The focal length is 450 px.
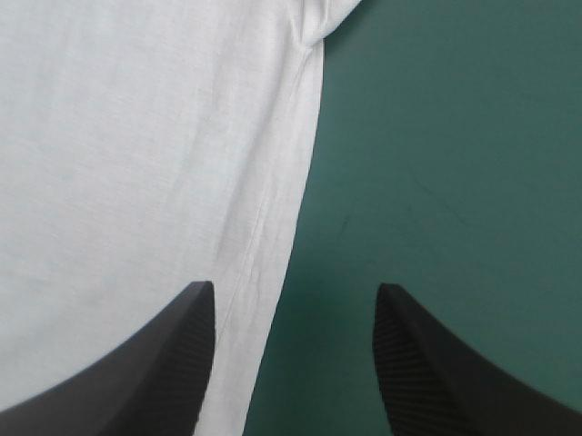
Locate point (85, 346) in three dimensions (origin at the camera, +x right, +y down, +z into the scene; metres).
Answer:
(-0.108, 0.079, 0.239)

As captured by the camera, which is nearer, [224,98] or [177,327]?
[177,327]

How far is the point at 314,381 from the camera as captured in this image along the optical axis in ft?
0.793

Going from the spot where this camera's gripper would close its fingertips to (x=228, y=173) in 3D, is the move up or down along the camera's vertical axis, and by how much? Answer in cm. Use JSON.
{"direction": "up", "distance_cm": 4.5}

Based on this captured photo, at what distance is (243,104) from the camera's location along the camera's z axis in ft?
0.855

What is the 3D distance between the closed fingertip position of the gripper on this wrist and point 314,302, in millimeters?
129

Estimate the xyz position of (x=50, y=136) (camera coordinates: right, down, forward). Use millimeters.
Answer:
(-136, -34, 257)

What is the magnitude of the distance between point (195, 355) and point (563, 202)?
0.782ft

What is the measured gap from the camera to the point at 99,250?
24.8 cm

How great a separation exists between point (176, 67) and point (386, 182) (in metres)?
0.140

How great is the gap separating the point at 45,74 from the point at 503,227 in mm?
277

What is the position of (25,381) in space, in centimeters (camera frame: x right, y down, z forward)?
(-13.8, 9.7, 23.6)

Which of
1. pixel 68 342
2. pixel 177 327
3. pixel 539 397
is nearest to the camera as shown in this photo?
pixel 539 397

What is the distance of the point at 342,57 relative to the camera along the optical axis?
27.1 cm

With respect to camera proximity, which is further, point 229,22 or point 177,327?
point 229,22

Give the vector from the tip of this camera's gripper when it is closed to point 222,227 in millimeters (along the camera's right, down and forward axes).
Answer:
(-39, -15, 126)

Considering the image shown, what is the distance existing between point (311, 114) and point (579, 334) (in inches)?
7.54

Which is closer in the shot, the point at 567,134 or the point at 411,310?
the point at 411,310

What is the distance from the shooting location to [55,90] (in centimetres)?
26.1

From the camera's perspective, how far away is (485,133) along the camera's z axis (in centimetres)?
26.4

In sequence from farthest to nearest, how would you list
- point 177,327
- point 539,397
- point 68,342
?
point 68,342 → point 177,327 → point 539,397

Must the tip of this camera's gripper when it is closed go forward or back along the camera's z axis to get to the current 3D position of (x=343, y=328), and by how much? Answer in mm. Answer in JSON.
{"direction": "forward", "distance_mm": 124}

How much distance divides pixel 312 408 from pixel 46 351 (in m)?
0.143

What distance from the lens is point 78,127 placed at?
0.258 meters

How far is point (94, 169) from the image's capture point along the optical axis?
0.254 meters

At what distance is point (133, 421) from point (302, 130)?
0.685 feet

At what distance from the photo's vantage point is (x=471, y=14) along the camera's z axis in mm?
277
